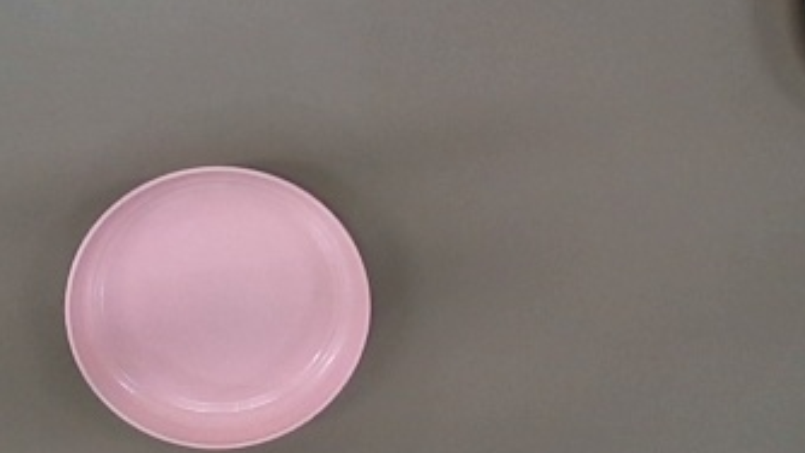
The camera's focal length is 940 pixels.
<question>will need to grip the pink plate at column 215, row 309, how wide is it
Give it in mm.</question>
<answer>197mm</answer>
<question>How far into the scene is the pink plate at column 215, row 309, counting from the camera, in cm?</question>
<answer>63cm</answer>
